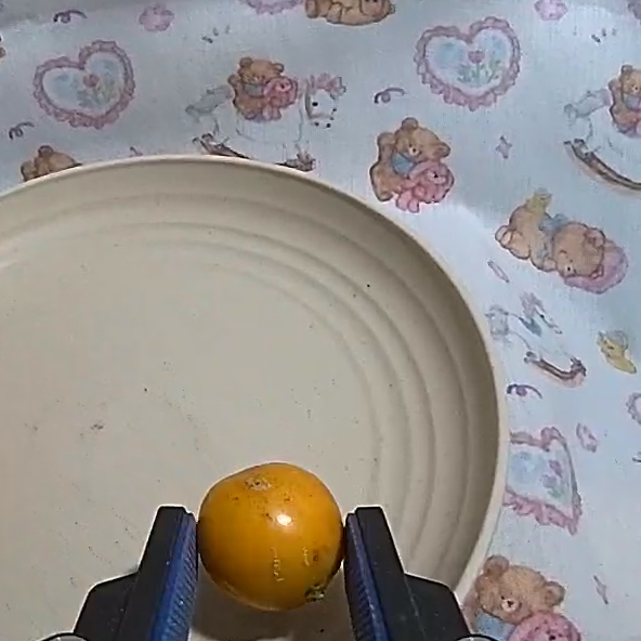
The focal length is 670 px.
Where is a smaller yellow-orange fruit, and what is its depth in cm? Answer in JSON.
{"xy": [271, 535], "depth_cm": 11.1}
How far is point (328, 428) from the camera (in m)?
0.163
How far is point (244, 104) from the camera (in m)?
0.217
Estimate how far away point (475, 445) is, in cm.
14.1
